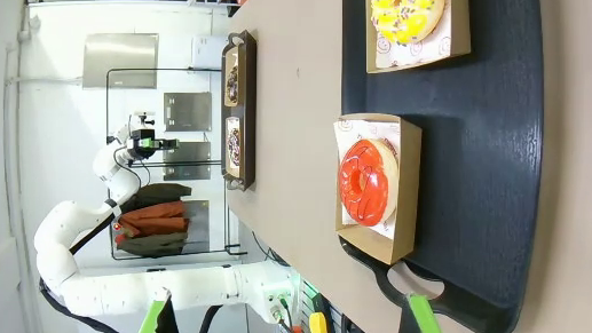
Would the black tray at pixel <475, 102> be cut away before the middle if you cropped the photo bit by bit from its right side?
yes
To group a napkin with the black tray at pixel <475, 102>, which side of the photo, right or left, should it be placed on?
right
